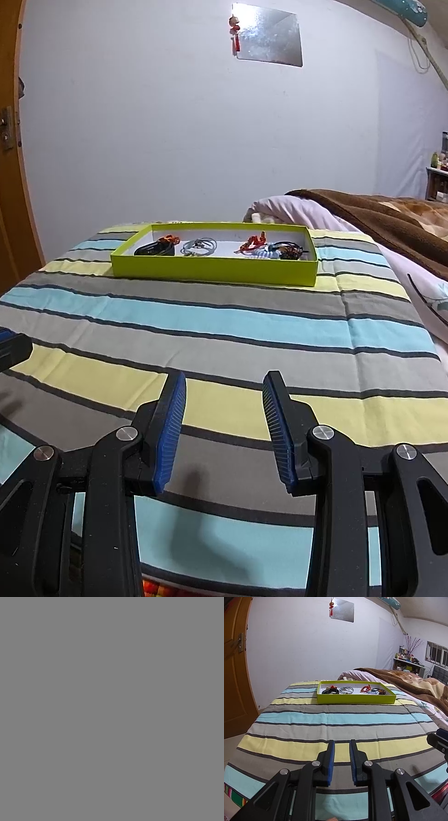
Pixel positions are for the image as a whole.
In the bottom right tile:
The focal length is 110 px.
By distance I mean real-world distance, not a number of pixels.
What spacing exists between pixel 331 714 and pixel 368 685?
0.887ft

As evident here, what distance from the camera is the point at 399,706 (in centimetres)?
33.7

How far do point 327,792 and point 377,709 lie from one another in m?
0.266

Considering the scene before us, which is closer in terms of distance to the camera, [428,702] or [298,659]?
[428,702]

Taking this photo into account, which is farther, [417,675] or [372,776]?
[417,675]

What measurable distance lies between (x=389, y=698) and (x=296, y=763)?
341mm

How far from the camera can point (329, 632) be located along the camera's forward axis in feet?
3.762

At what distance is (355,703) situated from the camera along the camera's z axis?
13.40 inches

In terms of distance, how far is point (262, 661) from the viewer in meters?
0.916

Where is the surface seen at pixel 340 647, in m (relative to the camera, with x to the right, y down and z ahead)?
(0.057, -0.883, 1.339)

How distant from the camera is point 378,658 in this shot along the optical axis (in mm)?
1798

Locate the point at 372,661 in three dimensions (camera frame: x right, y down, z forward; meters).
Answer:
(0.670, -0.899, 1.761)

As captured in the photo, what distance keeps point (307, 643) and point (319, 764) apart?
1375 mm

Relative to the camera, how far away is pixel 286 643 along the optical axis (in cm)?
96.4

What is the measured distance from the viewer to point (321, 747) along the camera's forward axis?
191 millimetres

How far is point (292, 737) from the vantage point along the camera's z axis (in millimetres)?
210

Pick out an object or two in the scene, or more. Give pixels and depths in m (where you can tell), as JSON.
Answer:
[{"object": "wooden door", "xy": [224, 674]}, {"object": "red bracelet", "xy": [365, 688]}, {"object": "brown blanket", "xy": [429, 693], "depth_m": 0.564}, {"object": "lime-green tray", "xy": [357, 699], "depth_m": 0.332}, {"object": "striped cloth", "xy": [336, 721], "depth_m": 0.262}]

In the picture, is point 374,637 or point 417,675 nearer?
point 417,675
